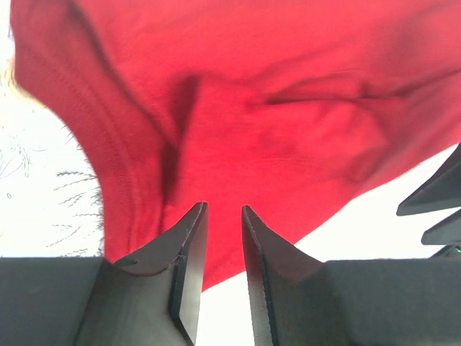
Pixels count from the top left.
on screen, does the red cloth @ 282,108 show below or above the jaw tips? above
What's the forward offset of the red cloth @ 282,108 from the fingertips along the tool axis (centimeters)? 9.0 centimeters
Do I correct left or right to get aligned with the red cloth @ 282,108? right
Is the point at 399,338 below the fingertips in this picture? yes
